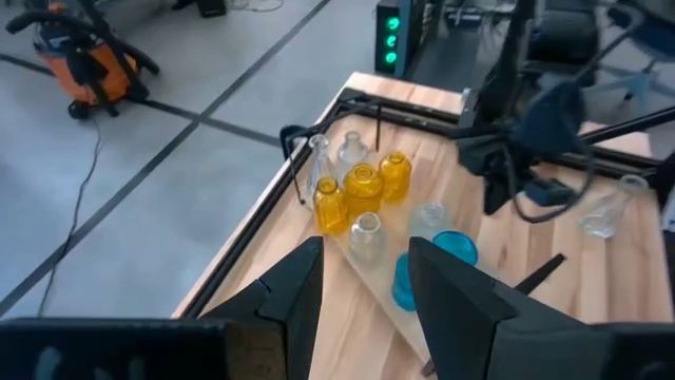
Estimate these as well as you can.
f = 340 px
Give me the depth of the spot at pixel 643,140. Report lengths in cm.
79
Give me the range from the camera to the spot at pixel 372,140. Report lengths in cm.
85
Please tell me the depth of the spot at pixel 398,33 as seen from the camera. Report lengths in cm.
221
What depth does the camera see the spot at pixel 653,79 at (cm)?
217
For the spot at pixel 575,117 and the spot at pixel 415,320, which is farther from the camera?
spot at pixel 415,320
What depth would a depth sensor at the camera report for the spot at pixel 169,271 (cm)?
157
How long would a straight line from the spot at pixel 643,140 to the spot at pixel 169,271 be (cm)?
176
